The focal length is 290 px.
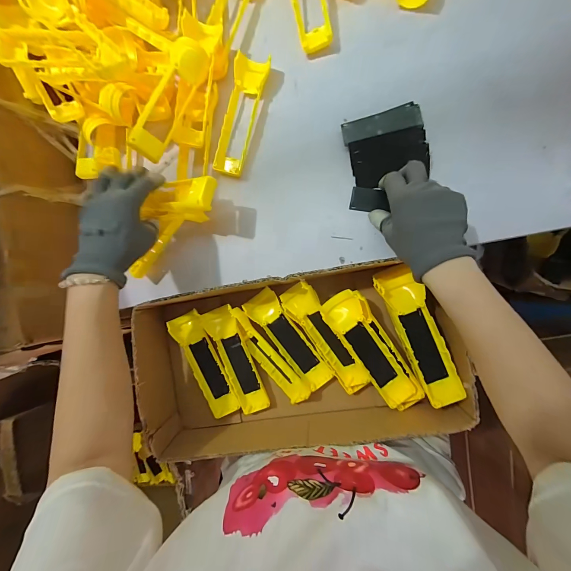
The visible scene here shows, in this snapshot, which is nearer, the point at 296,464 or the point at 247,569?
the point at 247,569

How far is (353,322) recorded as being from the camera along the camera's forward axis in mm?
380

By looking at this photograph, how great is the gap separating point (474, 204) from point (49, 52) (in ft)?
1.96

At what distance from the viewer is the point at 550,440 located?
250 millimetres

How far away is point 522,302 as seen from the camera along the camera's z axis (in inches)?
34.40

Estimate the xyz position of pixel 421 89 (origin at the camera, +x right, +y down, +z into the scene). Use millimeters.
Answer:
(182, -262, 384)

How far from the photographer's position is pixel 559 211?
354mm

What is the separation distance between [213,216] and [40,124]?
0.954 ft

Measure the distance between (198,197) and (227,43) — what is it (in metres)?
0.24

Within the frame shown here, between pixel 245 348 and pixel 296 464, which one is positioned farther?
pixel 245 348

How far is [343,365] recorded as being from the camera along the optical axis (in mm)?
417

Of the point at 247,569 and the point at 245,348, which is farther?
the point at 245,348

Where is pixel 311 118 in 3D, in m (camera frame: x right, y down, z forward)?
(0.036, -0.234, 0.402)

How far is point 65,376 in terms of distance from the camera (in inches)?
11.45

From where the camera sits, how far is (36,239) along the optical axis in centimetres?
38.8

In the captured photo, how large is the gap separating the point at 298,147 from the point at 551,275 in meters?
0.51

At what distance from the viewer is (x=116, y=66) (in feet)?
1.10

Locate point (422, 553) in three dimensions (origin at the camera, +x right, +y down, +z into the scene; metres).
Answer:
(0.097, 0.190, 0.203)

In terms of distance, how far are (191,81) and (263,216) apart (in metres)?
0.20

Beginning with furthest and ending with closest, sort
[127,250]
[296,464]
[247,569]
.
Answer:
[127,250]
[296,464]
[247,569]

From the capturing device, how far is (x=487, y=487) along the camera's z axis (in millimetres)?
618

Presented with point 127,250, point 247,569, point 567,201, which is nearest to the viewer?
point 247,569

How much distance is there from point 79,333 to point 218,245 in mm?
205
